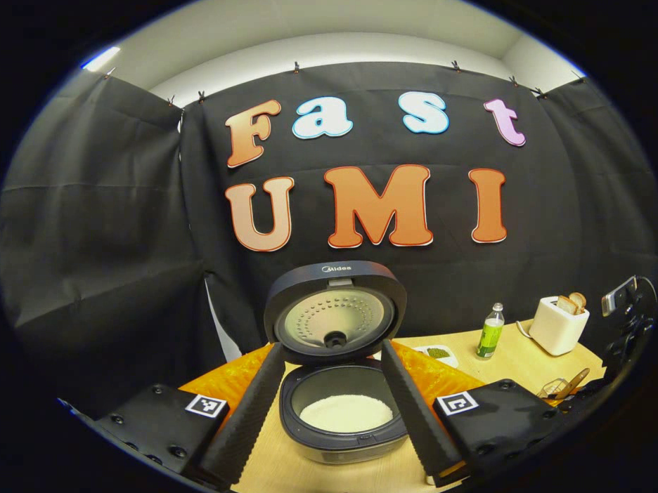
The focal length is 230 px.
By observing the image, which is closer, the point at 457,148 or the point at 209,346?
the point at 457,148

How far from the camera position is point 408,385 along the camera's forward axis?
0.083 metres

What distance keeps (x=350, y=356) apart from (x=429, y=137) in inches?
31.91

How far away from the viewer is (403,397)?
0.279 feet

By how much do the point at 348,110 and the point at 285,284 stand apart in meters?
0.791

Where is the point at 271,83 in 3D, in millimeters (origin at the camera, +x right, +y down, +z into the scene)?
(-268, -870, 768)

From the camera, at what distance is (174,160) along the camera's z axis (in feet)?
2.746

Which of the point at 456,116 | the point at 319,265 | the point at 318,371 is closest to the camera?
the point at 319,265

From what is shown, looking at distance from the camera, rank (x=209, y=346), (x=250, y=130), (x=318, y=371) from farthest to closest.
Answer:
(x=209, y=346) > (x=250, y=130) > (x=318, y=371)

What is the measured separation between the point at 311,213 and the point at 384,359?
70.5cm

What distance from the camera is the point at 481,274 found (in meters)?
0.672

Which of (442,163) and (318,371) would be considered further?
(442,163)

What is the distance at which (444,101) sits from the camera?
2.056 feet

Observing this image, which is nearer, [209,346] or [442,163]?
[442,163]

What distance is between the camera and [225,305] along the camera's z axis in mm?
1033

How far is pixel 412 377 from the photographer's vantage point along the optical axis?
9.2 centimetres

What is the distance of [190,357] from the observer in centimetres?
79.1

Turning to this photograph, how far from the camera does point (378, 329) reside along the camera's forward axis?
38.1 centimetres

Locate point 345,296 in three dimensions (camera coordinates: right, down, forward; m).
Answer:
(0.025, 0.086, 0.328)

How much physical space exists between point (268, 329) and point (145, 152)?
96.1cm

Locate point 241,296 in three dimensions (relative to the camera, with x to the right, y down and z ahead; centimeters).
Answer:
(-43.2, 28.2, 102.8)

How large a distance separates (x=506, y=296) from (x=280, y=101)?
1.299 metres

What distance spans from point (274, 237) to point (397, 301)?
0.624 metres
